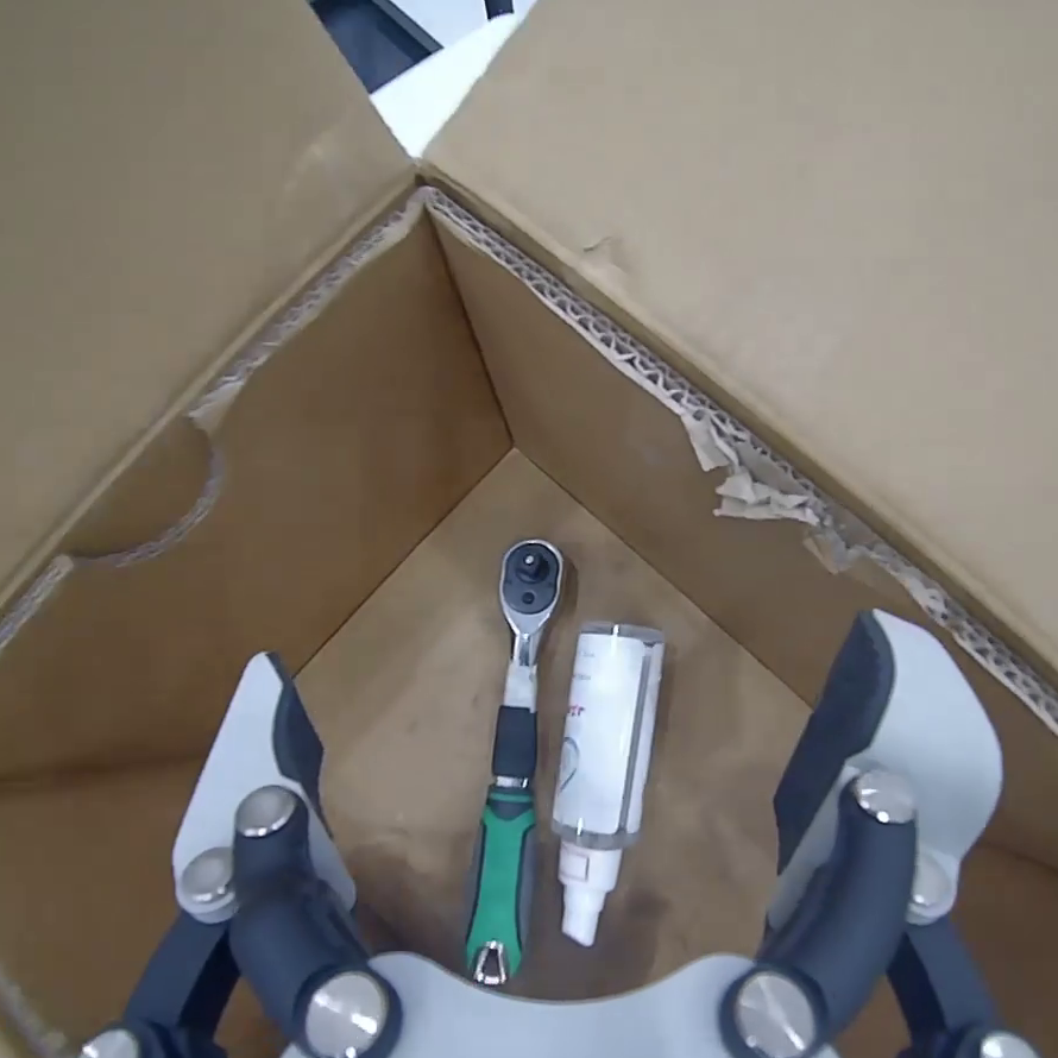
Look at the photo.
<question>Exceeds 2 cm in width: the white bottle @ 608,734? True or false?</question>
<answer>true</answer>
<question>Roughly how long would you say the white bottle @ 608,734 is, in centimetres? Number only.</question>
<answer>14.1</answer>
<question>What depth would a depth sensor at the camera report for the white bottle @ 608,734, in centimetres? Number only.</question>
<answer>25.0</answer>
